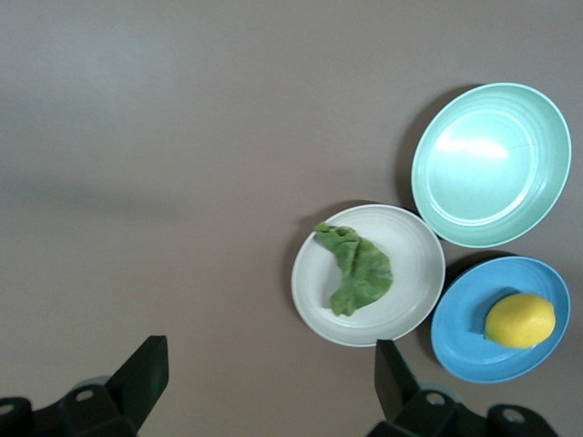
Query: Find the lettuce. Give the pixel, then the depth in centimetres.
Result: (357, 268), 45.1 cm
Query: Is it point (564, 378) or point (491, 238) that's farther from the camera? Reply in plain English.
Result: Point (564, 378) lies farther out.
Query: Need depth of point (430, 378) from the camera. Reply in plain English.
Result: I'd say 53.1 cm.
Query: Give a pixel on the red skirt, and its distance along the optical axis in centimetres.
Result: I can't spot any red skirt.
Query: Give me the range from the camera to the blue plate at (460, 341). Reply in plain English.
Result: The depth is 50.3 cm.
Query: At which pixel can you see the beige plate, and how far away, in centimetres?
Result: (412, 301), 47.3 cm
